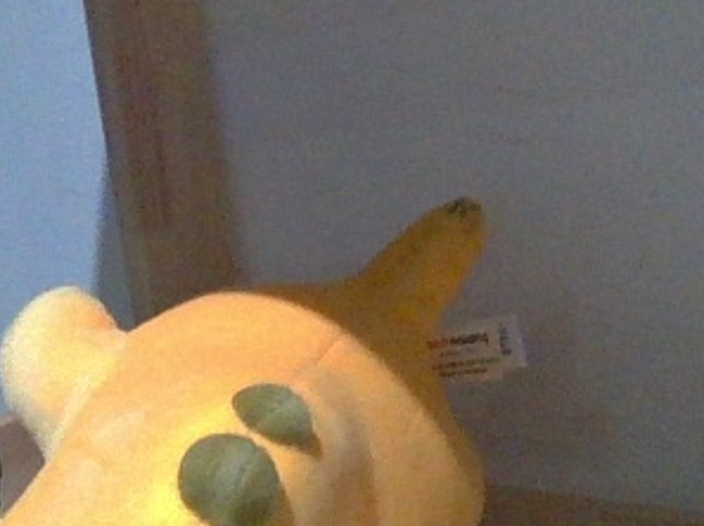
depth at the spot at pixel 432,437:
333mm
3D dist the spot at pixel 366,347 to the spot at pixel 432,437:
40mm
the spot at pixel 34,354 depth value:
319mm
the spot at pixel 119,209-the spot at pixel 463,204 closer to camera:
the spot at pixel 463,204
